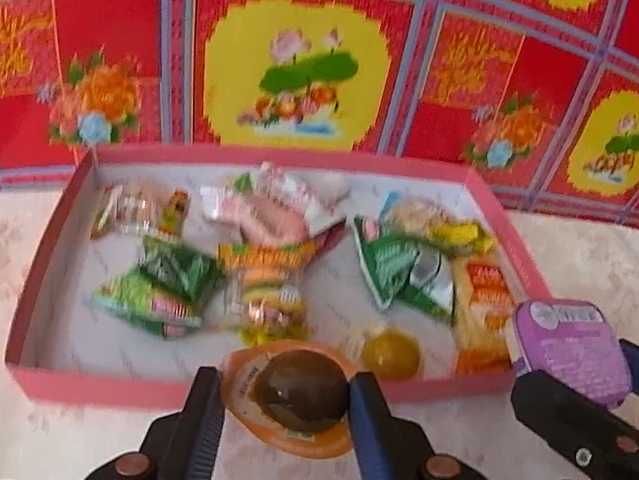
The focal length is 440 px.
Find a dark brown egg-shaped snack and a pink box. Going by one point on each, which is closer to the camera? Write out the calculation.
Dark brown egg-shaped snack: at (301, 388), depth ≈ 11.4 cm
Pink box: at (68, 353), depth ≈ 19.6 cm
Comparison: 11.4 < 19.6
Closer: dark brown egg-shaped snack
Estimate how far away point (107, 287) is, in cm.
19.1
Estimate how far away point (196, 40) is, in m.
0.225
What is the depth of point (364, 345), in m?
0.208
